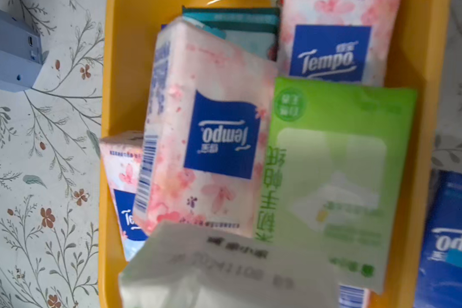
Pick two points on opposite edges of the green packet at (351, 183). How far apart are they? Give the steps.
True span ≈ 5.0 cm
Opposite edges: (265, 168), (399, 192)
Apparent span = √((399 - 265)² + (192 - 168)²) = 136 px
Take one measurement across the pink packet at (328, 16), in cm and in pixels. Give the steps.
True span ≈ 4.9 cm
Opposite edges: (282, 11), (393, 24)
Apparent span = √((393 - 282)² + (24 - 11)²) = 112 px
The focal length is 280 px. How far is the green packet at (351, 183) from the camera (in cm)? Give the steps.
Distance from the camera = focal length · true span / apparent span = 280 · 5.0 / 136 = 10.3 cm
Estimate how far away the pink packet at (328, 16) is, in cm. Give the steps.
Distance from the camera = focal length · true span / apparent span = 280 · 4.9 / 112 = 12.2 cm
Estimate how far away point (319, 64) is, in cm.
13.1
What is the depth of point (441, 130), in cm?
16.7
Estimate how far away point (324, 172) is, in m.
0.108
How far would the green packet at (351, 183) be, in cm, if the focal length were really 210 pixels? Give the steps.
Distance from the camera = focal length · true span / apparent span = 210 · 5.0 / 136 = 7.7 cm
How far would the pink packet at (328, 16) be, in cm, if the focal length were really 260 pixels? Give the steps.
Distance from the camera = focal length · true span / apparent span = 260 · 4.9 / 112 = 11.4 cm
